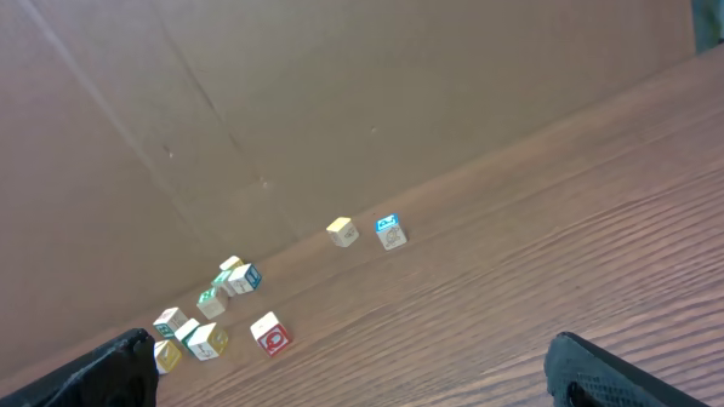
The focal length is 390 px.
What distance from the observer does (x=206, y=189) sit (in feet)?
2.056

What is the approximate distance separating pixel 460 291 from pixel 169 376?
37.9 centimetres

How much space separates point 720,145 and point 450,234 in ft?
0.903

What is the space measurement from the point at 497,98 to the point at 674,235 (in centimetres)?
33.1

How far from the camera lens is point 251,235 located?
663 mm

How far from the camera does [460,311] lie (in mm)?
353

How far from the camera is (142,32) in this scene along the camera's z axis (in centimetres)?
53.0

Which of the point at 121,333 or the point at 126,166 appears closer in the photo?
the point at 126,166

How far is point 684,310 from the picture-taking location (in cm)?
26.0

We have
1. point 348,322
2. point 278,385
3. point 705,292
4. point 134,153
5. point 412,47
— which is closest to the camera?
point 705,292

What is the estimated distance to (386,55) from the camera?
21.89 inches

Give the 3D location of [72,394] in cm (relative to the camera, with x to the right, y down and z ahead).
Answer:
(-4.9, 3.3, 6.6)

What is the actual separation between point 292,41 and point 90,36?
0.275m

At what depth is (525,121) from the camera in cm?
60.2

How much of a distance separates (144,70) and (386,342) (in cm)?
49.2

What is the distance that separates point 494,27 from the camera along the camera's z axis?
54.7cm

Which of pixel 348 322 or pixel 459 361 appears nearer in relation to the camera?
pixel 459 361

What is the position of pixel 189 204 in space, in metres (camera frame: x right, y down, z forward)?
(-0.279, 0.001, 0.637)

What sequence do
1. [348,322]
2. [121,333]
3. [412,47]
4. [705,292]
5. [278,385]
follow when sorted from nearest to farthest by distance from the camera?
[705,292]
[278,385]
[348,322]
[412,47]
[121,333]

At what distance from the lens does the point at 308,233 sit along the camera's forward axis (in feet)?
2.179

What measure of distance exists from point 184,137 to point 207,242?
0.183 meters

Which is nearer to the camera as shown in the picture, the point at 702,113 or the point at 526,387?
the point at 526,387

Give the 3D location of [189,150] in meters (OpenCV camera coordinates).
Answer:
(-0.263, -0.081, 0.600)
